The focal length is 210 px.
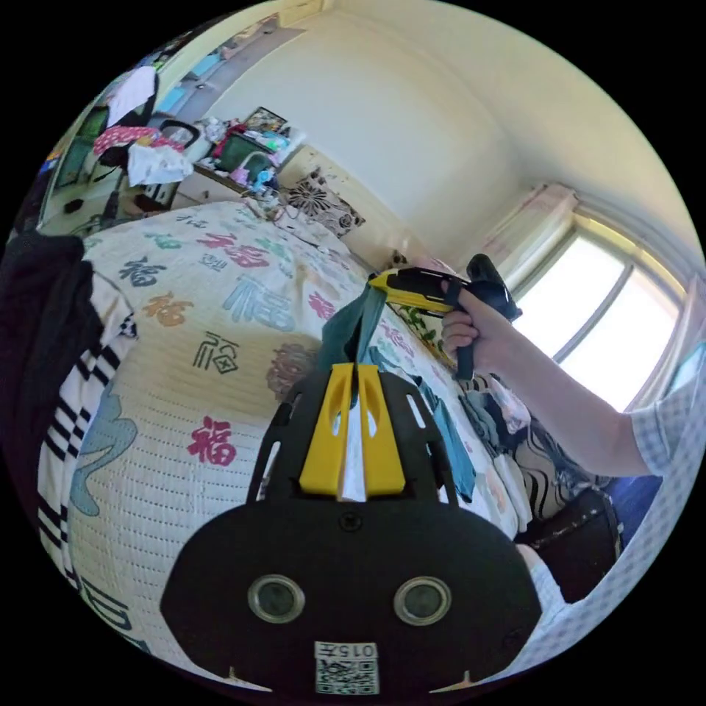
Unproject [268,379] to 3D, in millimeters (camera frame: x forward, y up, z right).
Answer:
(328, -34, -150)

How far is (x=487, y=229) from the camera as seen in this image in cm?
222.2

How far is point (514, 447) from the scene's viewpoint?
3.196 ft

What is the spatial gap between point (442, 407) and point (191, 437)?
763 millimetres

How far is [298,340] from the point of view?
463mm

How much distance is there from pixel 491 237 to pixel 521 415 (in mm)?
2377

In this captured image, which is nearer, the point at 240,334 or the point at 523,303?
the point at 240,334

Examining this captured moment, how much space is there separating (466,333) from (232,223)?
1.019m

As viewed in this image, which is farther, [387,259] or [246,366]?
[387,259]

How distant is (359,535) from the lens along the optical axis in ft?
0.140

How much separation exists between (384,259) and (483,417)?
207.9cm

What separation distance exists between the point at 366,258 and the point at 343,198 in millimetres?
746

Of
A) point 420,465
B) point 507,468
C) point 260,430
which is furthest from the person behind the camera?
point 507,468

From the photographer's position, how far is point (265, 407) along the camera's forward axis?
0.952ft

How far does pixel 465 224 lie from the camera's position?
2.319m

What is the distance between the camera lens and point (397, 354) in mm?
867

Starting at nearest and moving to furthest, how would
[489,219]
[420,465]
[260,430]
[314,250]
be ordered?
[420,465] → [260,430] → [314,250] → [489,219]

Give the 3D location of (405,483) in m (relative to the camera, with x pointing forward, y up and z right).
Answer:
(0.062, -0.042, 0.016)

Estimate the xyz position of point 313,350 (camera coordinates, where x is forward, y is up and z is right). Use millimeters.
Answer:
(474, 22, -103)

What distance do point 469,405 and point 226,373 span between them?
123.6cm

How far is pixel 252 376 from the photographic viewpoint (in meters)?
0.309

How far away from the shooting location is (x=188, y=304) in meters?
0.292
